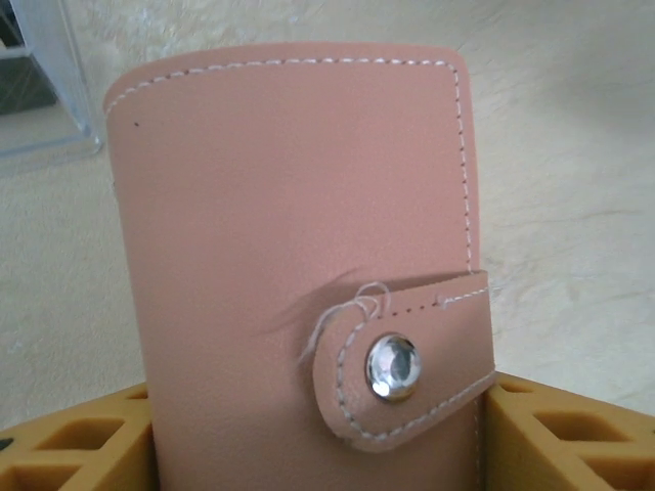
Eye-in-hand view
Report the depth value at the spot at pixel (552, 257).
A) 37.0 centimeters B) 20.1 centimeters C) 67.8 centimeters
B) 20.1 centimeters
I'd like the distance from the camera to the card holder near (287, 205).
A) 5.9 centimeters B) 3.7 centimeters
A) 5.9 centimeters
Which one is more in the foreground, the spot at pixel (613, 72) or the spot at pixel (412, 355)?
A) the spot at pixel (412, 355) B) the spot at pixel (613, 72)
A) the spot at pixel (412, 355)
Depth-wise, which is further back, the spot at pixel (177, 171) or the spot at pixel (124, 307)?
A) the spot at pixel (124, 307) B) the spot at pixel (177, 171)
A) the spot at pixel (124, 307)
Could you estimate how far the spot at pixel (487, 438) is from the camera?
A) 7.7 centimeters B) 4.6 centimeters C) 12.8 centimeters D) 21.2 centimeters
A) 7.7 centimeters
